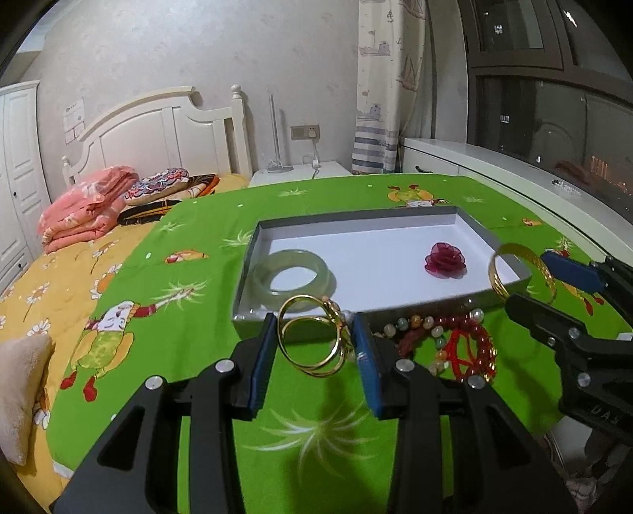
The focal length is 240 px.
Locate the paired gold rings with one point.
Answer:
[313,340]

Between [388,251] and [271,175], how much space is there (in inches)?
44.57

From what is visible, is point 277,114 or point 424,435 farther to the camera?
point 277,114

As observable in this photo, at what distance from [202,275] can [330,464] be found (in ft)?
0.795

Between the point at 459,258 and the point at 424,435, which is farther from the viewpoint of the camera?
the point at 459,258

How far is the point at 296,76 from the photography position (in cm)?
114.0

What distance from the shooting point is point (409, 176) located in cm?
55.7

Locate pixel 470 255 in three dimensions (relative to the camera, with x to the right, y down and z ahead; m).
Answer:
(0.196, -0.006, 0.265)

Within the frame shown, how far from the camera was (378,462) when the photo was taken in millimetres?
105

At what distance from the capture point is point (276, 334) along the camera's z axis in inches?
4.34

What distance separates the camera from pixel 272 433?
127 mm

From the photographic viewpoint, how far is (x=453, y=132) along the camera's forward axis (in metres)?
0.953

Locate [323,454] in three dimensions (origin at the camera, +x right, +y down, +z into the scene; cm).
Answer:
(0.5, 11.8, 11.3)

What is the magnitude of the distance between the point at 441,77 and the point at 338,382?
127.1cm

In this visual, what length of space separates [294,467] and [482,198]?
563 mm

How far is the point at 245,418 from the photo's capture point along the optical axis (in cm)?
6.2

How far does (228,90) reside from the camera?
1.122 meters

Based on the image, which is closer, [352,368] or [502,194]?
[352,368]
